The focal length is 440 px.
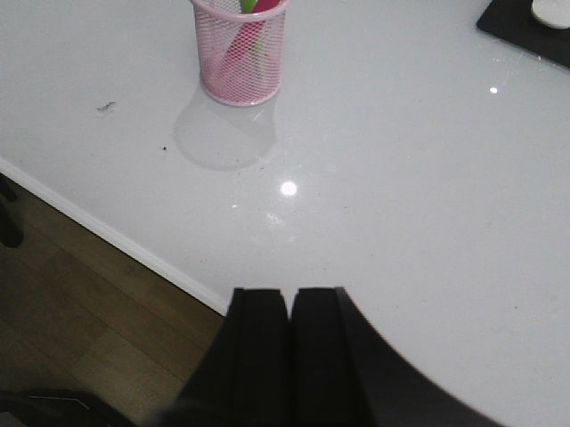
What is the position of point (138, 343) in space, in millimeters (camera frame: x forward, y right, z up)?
(1006, -327, -321)

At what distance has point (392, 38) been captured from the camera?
50.8cm

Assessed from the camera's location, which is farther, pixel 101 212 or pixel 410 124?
pixel 410 124

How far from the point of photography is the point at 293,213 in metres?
0.37

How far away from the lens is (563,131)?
449 millimetres

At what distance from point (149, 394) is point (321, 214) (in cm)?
76.8

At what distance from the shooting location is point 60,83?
0.43 metres

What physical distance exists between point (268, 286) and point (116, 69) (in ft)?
0.91

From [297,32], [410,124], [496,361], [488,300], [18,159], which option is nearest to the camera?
[496,361]

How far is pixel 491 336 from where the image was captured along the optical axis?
0.33 metres

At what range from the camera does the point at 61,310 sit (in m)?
1.04

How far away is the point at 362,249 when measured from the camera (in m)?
0.36

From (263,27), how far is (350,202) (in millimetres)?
163

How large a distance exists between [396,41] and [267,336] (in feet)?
1.59

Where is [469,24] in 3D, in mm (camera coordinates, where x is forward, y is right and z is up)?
(535, 227, 216)

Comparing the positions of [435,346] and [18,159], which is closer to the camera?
[435,346]

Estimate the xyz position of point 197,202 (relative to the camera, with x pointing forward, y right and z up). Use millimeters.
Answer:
(368, -71, 1)

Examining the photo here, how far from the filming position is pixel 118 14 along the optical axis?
1.610 feet

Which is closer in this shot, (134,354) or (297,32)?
(297,32)

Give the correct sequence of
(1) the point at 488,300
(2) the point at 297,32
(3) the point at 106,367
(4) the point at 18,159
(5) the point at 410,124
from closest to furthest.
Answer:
(1) the point at 488,300 → (4) the point at 18,159 → (5) the point at 410,124 → (2) the point at 297,32 → (3) the point at 106,367

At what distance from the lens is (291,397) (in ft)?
0.25

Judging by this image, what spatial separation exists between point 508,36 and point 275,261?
1.332 ft

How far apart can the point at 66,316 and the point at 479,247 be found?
96.7 centimetres
